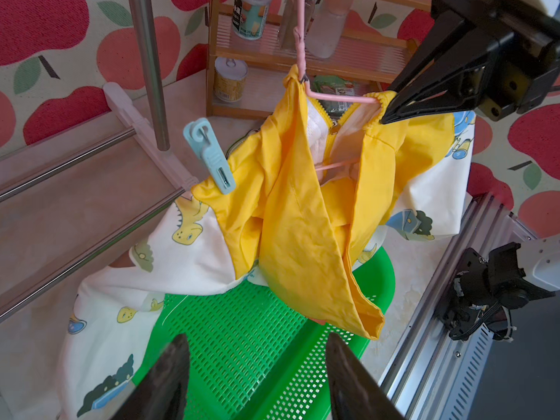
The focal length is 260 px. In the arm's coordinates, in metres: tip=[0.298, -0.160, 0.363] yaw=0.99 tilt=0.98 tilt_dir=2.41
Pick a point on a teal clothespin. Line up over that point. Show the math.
Teal clothespin: pixel (218, 172)
Going straight down, the gripper lands at: (210, 348)
Offset right in the picture ≈ -0.018 m (as if seen from straight overhead; perspective puts the point's pixel right of the landing spot)
Offset up in the picture ≈ 0.106 m
Picture right, in the arm's axes = (cos(yaw), sin(yaw)) = (cos(0.99), sin(0.99)) = (0.549, 0.836)
Picture up, in the arm's axes = (-sin(yaw), cos(yaw)) = (-0.836, 0.549)
Move = offset right · picture right + offset up · picture up = -0.018 · (0.549, 0.836) + 0.106 · (-0.836, 0.549) = (-0.098, 0.043) m
Goal = tip + move = (0.298, -0.160) + (-0.098, 0.043) = (0.200, -0.117) m
Length of the move = √((-0.098)² + 0.043²) = 0.107 m
Lined up before the move (within 0.02 m)? 0.107 ≥ 0.02, so no
